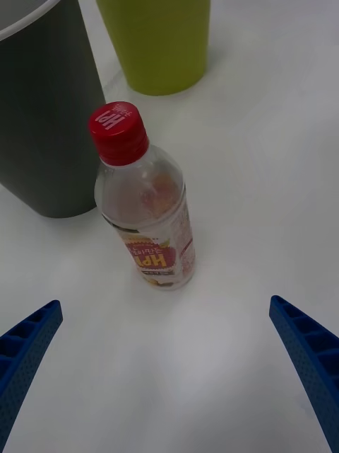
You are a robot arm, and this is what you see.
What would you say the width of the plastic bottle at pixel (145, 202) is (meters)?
About 0.064 meters.

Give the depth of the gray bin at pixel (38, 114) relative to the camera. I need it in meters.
That's 0.246 meters.

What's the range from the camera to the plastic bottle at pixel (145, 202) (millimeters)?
The plastic bottle at pixel (145, 202) sits about 185 millimeters away.

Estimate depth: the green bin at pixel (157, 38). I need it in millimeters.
Estimated at 406 millimeters.

